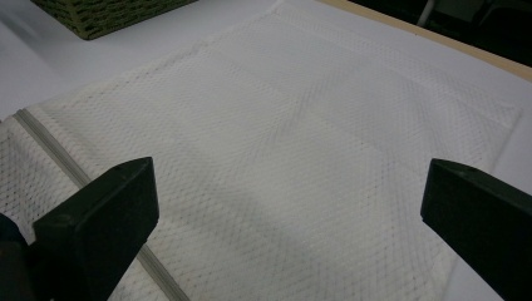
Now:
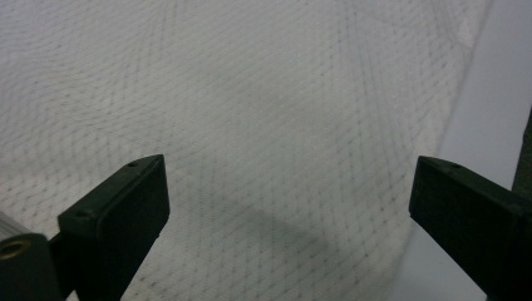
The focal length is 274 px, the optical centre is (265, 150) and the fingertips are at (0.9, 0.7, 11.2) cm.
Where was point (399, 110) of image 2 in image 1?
[422, 235]
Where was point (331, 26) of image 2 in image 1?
[377, 167]
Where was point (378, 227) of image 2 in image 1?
out of view
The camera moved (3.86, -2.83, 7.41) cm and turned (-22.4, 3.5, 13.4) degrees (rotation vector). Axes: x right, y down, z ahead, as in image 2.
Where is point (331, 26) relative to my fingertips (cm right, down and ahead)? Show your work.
Match in image 1: (377, 167)
Lens distortion: small
Without the rotation = (377, 167) rotated by (22.4, -3.5, -13.4) degrees = (353, 32)
Parallax in x = 353 − 331 = 22 px
Pixels from centre = 353 − 265 = 88 px
Depth = (focal length × move right − pixels from centre × move ahead) / parallax = (274 × 3.86 − 88 × 7.41) / 22 = (1057.64 − 652.08) / 22 = 405.56 / 22 = 18.4 cm
Right of the camera = (x − centre x) × depth / focal length = (331 − 265) × 18.4 / 274 = 4.4 cm
Down from the camera = (y − centre y) × depth / focal length = (26 − 150) × 18.4 / 274 = -8.3 cm
From the fingertips = (right, down, depth) − fingertips = (4.4, -8.3, 18.4) − (0.9, 0.7, 11.2) = (3.5, -9.0, 7.2) cm
Between the fingers? no
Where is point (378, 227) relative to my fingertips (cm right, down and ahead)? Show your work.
Match in image 1: out of view, so can't triangulate
Estimated depth ≈ 14.4 cm
Right of the camera = (x − centre x) × depth / focal length = (378 − 265) × 14.4 / 274 = 5.9 cm
Down from the camera = (y − centre y) × depth / focal length = (227 − 150) × 14.4 / 274 = 4.0 cm
From the fingertips = (right, down, depth) − fingertips = (5.9, 4.0, 14.4) − (0.9, 0.7, 11.2) = (5.0, 3.3, 3.2) cm
Between the fingers? no
